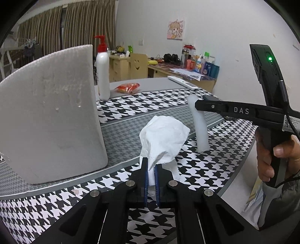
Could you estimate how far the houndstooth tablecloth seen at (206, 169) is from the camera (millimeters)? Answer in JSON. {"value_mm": 174}
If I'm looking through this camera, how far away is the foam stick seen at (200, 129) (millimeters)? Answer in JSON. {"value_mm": 183}
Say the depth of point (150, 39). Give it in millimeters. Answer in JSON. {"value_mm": 1515}
